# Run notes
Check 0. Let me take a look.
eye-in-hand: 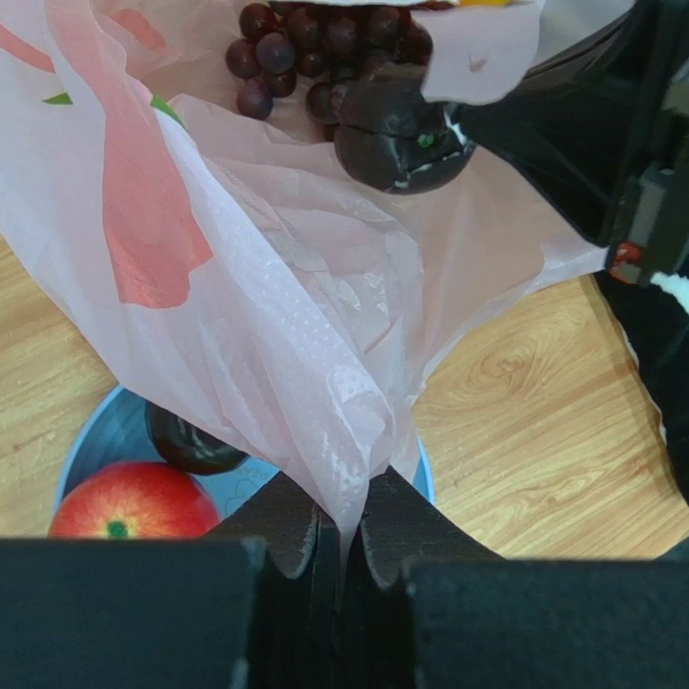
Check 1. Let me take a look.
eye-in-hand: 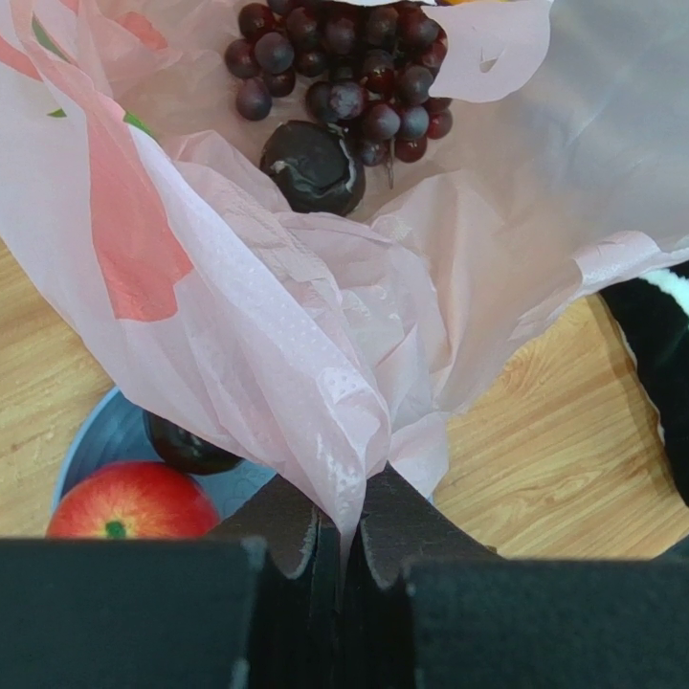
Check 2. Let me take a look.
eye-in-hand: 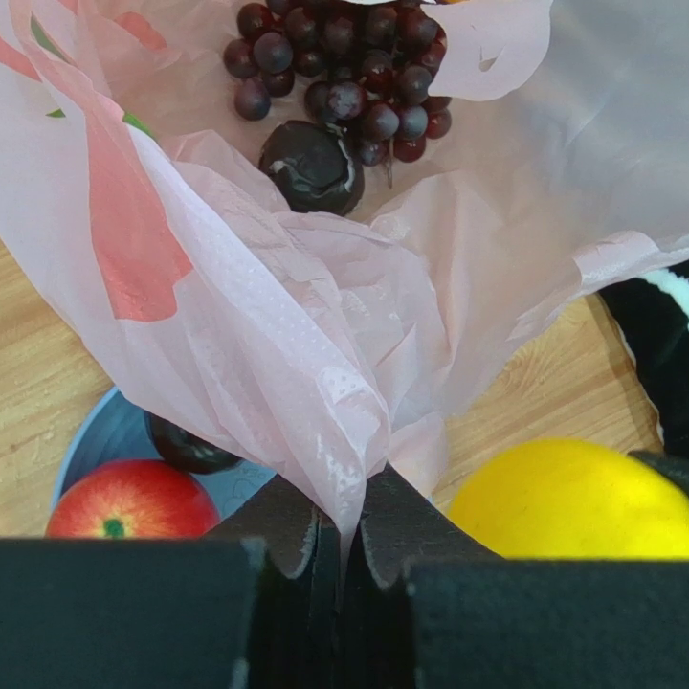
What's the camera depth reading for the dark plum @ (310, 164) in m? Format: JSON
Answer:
{"answer_m": 0.319}
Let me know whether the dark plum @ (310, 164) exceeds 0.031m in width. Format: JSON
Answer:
{"answer": true}
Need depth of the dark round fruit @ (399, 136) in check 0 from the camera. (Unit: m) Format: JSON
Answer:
{"answer_m": 0.252}
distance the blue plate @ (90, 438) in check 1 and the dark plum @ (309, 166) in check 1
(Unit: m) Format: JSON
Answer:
{"answer_m": 0.178}
